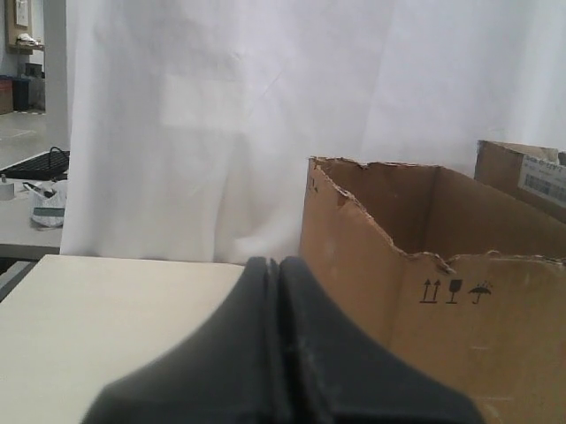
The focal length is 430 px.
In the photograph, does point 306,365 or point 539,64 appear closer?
point 306,365

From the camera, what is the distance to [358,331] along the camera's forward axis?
0.08 meters

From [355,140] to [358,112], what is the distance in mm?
43

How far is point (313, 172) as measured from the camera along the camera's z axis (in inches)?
25.41

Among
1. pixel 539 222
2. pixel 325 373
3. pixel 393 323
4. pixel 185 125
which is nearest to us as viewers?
pixel 325 373

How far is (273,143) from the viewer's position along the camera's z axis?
2.197 ft

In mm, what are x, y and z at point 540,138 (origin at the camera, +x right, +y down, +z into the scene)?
(432, -90, 733)

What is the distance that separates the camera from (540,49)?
26.73 inches

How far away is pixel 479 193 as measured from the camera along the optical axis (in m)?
0.61

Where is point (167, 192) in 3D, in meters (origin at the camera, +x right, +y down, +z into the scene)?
(-0.175, -0.001, 0.669)

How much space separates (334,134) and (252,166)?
13.8 cm

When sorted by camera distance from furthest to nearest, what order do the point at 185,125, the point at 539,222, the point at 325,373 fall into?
the point at 185,125 > the point at 539,222 > the point at 325,373

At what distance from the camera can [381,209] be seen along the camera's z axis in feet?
2.34

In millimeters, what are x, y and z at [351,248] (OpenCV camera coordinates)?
(74, 59, 459)

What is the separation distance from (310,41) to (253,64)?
89 mm

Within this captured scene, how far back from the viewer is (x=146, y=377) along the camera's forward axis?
0.06 meters

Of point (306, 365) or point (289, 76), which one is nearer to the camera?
point (306, 365)

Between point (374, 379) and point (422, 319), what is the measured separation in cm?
32.6

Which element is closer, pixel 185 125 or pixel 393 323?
pixel 393 323

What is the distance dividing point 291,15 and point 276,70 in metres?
0.08

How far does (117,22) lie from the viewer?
1.916ft

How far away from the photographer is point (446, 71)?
0.67 metres

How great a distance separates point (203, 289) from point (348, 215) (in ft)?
0.87
